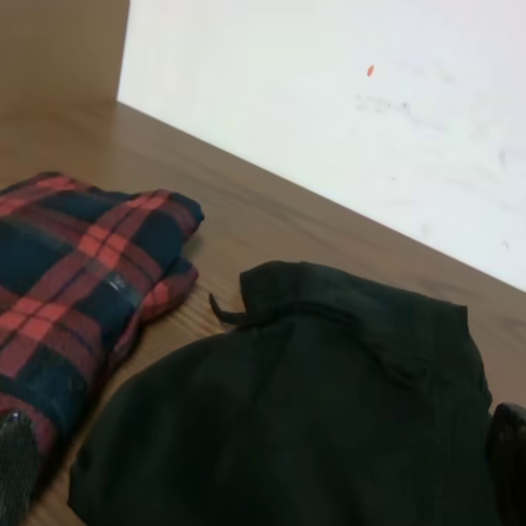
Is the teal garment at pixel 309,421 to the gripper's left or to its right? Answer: From what I can see, right.
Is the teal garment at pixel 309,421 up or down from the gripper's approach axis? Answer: It's down in the gripper's frame.
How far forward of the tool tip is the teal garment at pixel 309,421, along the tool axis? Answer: 0.118 metres ahead.
